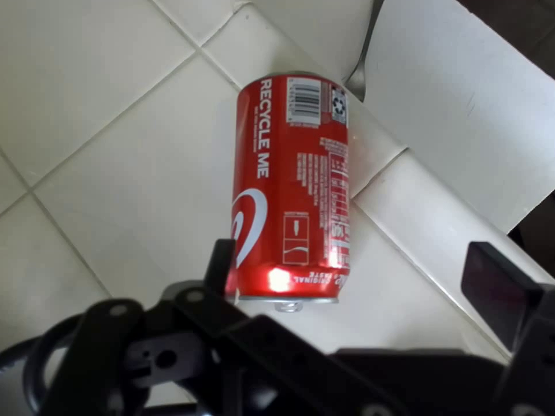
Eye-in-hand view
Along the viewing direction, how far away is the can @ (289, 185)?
Roughly 211 millimeters from the viewpoint.
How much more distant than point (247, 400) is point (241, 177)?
Point (241, 177) is farther by 123 millimeters.
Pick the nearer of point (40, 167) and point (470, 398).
Point (470, 398), I think.
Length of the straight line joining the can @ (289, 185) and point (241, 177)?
29 millimeters
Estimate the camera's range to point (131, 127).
Somewhere near 298 millimeters.
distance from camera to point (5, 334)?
It's roughly 274 millimeters from the lens.
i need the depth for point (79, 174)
Looks like 295 millimeters.
